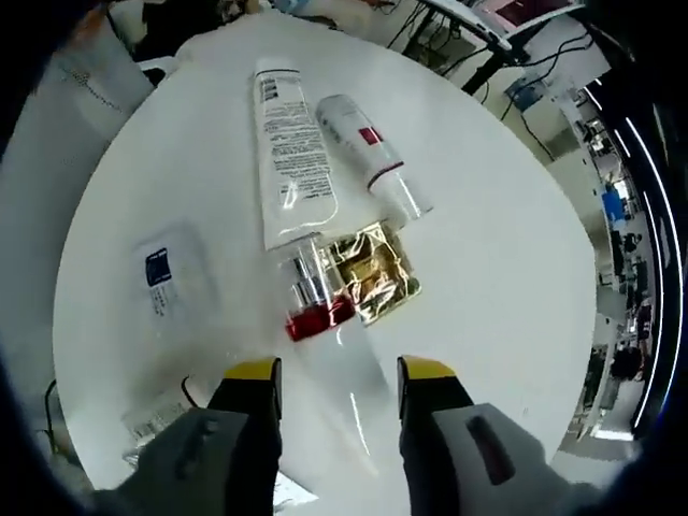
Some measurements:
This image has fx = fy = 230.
How far off is the surface at <499, 227> from whoever took this picture?

8.4 inches.

is the surface at <433, 335> further away than 10 inches from cam

No.

Depth reading at the surface at <278, 339>?

5.3 inches.

Tell me the distance from the viewpoint to the surface at <227, 79>.

6.2 inches.

